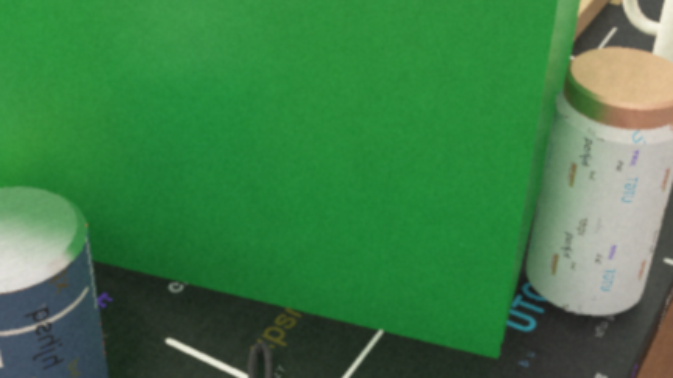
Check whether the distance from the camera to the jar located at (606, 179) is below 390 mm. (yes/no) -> no
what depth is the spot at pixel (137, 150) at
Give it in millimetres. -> 537 mm
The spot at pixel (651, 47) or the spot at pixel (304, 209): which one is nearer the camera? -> the spot at pixel (304, 209)
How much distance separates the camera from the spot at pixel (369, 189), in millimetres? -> 506 mm
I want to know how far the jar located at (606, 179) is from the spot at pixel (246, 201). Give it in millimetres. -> 182 mm
